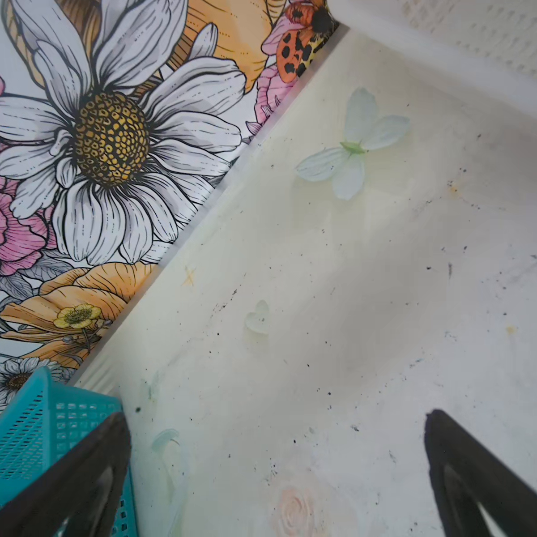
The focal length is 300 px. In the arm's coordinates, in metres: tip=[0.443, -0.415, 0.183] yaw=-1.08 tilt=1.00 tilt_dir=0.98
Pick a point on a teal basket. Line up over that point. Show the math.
Teal basket: at (52, 415)
Spot straight below the gripper: (408, 405)
Offset right in the picture ≈ -0.341 m
Offset up in the picture ≈ -0.014 m
Picture right, in the arm's axes = (cos(yaw), sin(yaw)) = (cos(-1.08), sin(-1.08)) = (0.471, -0.882)
Picture up, in the arm's axes = (-sin(yaw), cos(yaw)) = (0.882, 0.471)
Move = offset right · picture right + offset up · picture up = -0.341 · (0.471, -0.882) + (-0.014) · (0.882, 0.471) = (-0.173, 0.294) m
New position = tip + move = (0.443, -0.415) + (-0.173, 0.294) = (0.270, -0.121) m
Length of the move = √((-0.173)² + 0.294²) = 0.341 m
Lined up before moving (within 0.02 m)? 0.341 ≥ 0.02, so no
